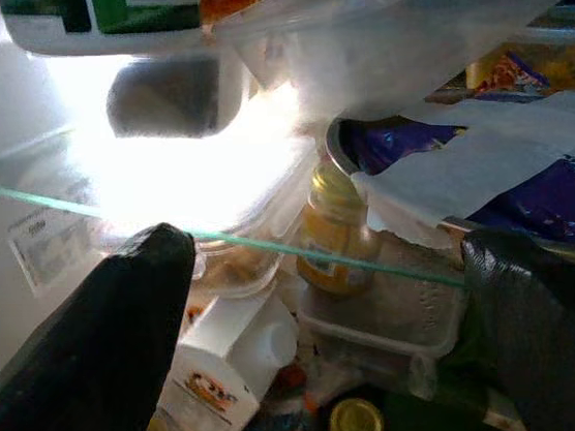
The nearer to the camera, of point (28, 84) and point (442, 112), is point (442, 112).
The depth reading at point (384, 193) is 13.2 centimeters.
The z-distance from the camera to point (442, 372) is 26.1 centimeters.
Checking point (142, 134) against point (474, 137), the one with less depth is point (474, 137).
